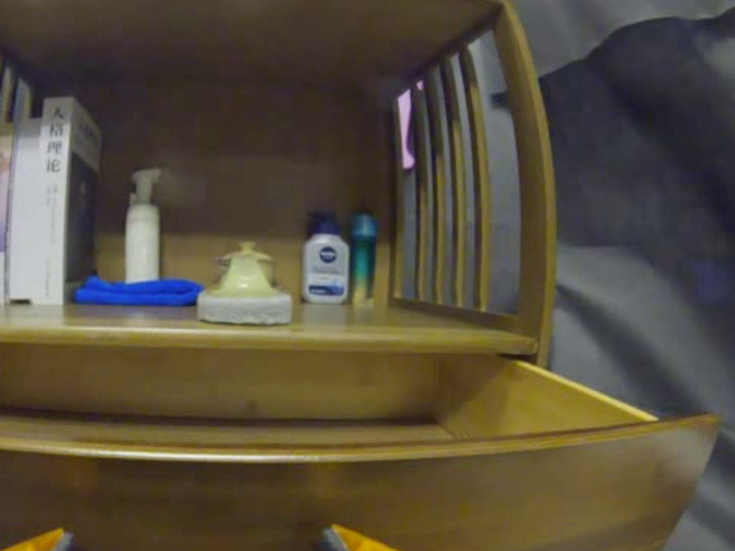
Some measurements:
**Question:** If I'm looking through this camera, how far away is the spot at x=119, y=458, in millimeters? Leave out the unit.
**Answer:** 119

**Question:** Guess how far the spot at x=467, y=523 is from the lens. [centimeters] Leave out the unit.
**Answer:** 15.6

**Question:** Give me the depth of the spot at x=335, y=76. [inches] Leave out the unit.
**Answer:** 25.4

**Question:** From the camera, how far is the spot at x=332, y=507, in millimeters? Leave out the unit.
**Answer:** 140

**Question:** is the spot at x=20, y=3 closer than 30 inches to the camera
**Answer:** yes

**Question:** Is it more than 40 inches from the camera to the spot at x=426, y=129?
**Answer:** no

